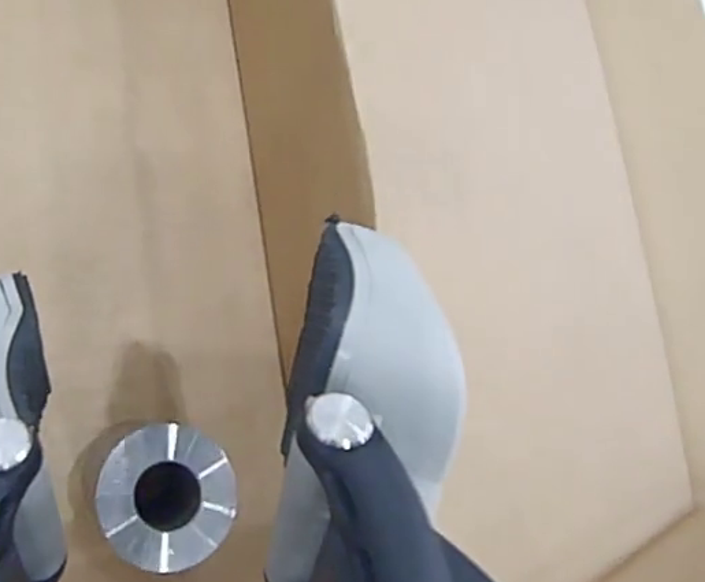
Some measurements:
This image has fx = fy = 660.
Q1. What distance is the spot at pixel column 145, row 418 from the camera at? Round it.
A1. about 21cm

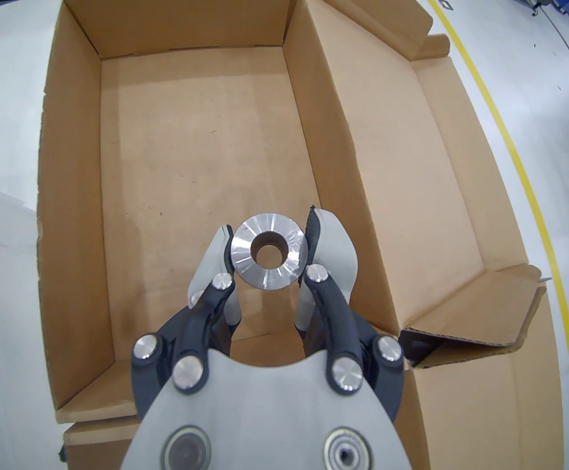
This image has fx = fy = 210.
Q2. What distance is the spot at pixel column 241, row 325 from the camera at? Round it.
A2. about 18cm

